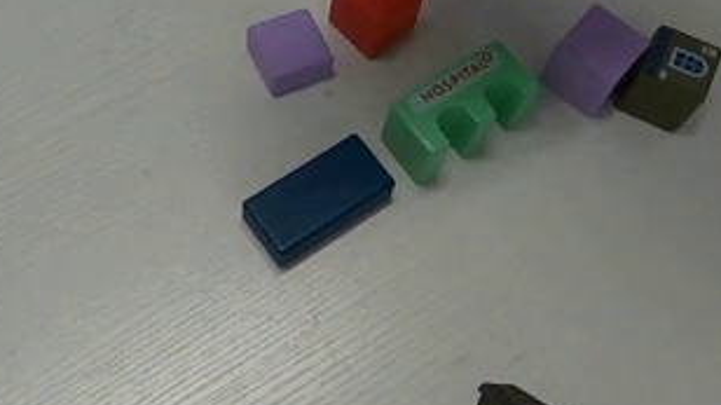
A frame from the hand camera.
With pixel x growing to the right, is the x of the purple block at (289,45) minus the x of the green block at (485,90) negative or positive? negative
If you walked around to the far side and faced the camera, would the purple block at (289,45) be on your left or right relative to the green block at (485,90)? right
